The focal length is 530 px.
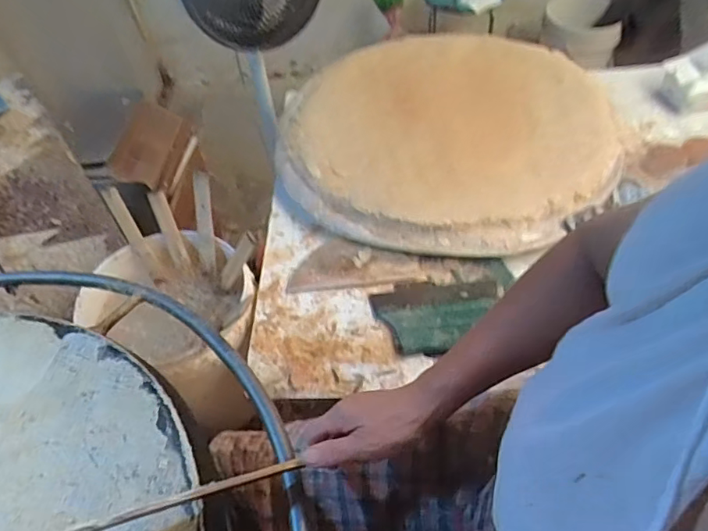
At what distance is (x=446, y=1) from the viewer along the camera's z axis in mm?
1850

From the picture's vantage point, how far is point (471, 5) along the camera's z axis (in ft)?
6.239

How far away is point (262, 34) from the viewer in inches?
41.61

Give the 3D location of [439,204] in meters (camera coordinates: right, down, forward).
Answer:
(0.155, -0.111, 0.955)

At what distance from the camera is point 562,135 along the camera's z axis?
0.997 m

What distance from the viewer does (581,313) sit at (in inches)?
18.01

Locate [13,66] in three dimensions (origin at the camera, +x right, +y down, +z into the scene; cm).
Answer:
(-94.3, -55.0, 146.4)

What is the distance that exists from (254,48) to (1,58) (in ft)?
2.717

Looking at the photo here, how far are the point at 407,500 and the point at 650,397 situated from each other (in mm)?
376

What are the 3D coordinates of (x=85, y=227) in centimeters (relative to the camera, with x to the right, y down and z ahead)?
(-52.0, -7.3, 102.2)

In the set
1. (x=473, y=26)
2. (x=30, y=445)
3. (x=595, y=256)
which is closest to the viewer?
(x=595, y=256)

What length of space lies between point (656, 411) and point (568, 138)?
82.3 centimetres

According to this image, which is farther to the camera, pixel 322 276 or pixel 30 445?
pixel 322 276

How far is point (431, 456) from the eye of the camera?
57.5cm

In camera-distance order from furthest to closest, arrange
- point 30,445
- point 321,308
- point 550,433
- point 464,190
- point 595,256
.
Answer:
point 464,190 > point 321,308 > point 30,445 > point 595,256 > point 550,433

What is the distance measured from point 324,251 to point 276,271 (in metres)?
0.090

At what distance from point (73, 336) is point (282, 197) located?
0.484 meters

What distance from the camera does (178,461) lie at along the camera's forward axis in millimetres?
511

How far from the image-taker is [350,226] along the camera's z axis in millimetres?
929

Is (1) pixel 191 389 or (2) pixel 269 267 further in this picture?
(2) pixel 269 267

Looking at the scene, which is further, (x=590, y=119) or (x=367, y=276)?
(x=590, y=119)

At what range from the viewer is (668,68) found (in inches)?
43.51

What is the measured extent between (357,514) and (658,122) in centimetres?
96.6
